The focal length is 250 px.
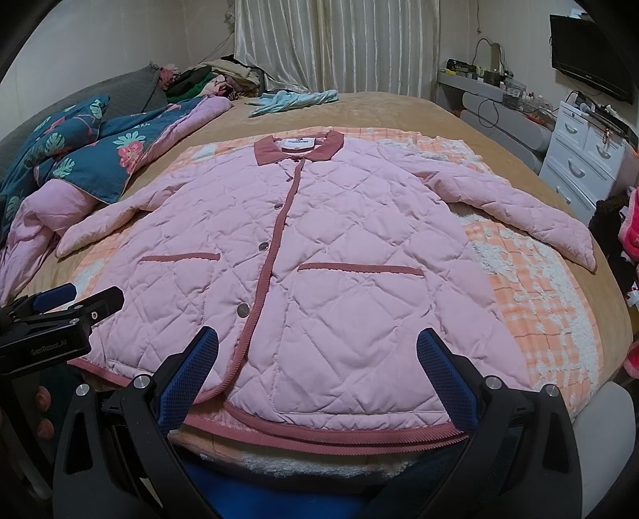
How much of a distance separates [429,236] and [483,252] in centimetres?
10.1

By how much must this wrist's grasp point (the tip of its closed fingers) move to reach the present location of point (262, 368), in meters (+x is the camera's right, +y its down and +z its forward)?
(-0.049, 0.057, 0.067)

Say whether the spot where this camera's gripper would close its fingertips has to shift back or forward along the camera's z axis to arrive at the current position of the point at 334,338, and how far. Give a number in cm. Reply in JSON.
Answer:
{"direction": "forward", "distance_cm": 7.6}

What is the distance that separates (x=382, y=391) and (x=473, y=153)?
731 millimetres

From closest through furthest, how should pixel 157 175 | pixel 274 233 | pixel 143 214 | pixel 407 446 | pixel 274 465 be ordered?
pixel 407 446 → pixel 274 465 → pixel 274 233 → pixel 143 214 → pixel 157 175

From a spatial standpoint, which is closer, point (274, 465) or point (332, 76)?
point (274, 465)

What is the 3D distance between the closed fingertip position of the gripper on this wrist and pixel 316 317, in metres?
0.097

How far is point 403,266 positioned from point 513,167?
2.153ft

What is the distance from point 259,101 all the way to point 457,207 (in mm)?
1464

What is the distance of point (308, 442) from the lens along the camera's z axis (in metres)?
0.162

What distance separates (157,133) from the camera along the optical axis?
2.408 feet

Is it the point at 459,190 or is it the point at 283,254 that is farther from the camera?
the point at 459,190

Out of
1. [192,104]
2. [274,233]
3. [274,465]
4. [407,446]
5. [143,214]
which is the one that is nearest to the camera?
[407,446]

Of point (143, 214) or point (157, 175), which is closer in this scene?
point (143, 214)

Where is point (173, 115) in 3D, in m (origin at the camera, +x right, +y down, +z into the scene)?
(-0.730, -0.747, 0.922)

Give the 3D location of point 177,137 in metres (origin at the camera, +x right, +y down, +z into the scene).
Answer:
(-0.632, -0.560, 0.871)

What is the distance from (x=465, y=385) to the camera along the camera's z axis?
0.065 metres

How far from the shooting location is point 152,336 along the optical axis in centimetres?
21.5

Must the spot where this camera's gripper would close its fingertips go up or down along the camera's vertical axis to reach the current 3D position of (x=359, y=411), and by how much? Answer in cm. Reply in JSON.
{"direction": "down", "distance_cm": 7.9}

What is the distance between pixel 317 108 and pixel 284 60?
176.9 cm

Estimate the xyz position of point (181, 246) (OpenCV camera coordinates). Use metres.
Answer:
(-0.200, -0.023, 0.320)

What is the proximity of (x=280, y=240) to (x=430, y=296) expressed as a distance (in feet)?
0.645

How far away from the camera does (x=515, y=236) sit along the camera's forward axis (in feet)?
1.071

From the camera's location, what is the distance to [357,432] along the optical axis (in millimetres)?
158

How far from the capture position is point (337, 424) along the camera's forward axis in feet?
0.530

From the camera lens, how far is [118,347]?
8.14 inches

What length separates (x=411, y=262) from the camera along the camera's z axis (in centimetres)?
27.7
